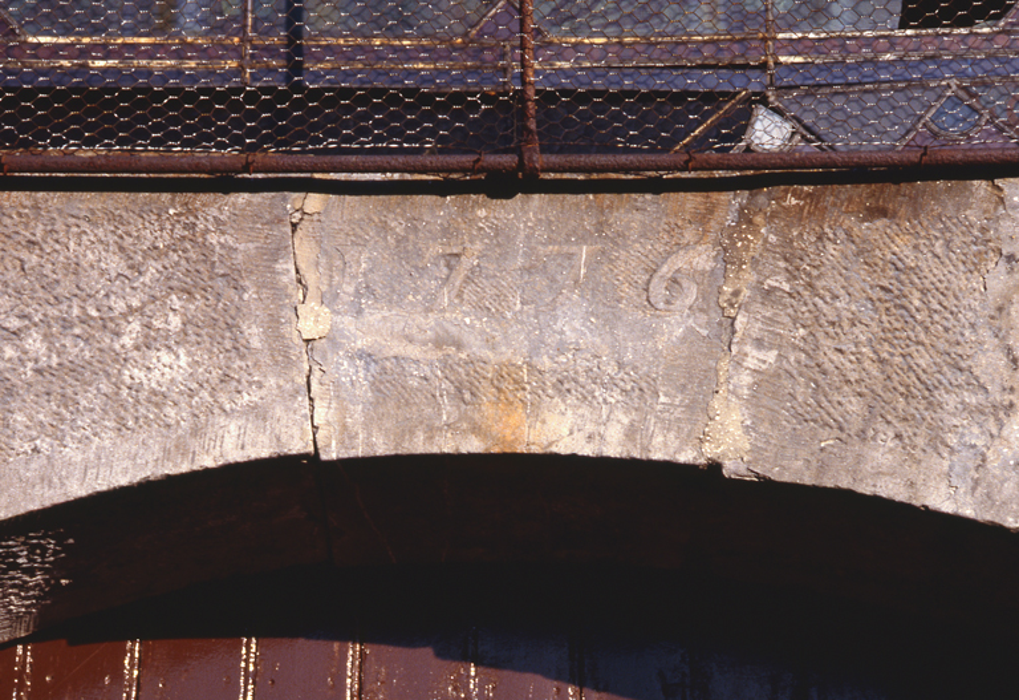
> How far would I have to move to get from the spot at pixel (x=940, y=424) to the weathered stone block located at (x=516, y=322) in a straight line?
0.49 meters.
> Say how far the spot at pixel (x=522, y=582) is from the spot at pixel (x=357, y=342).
0.42 meters.
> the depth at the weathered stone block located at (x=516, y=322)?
1.34 meters.
